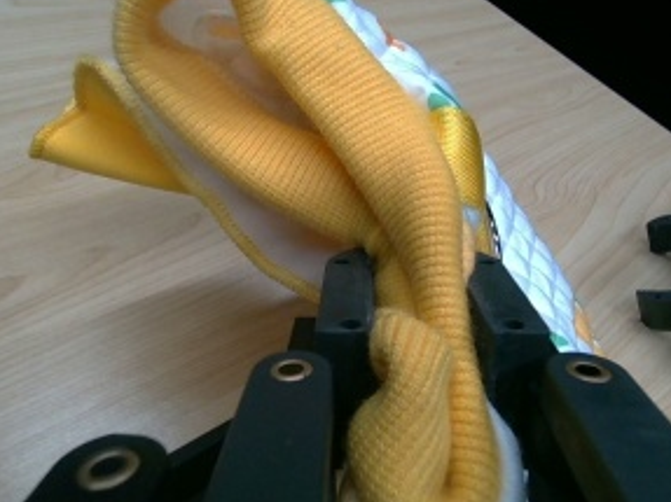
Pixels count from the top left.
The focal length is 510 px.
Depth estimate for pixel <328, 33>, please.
3.6 inches

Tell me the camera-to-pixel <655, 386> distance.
9.6 inches

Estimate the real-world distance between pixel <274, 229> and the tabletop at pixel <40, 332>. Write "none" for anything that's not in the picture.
5.5 inches

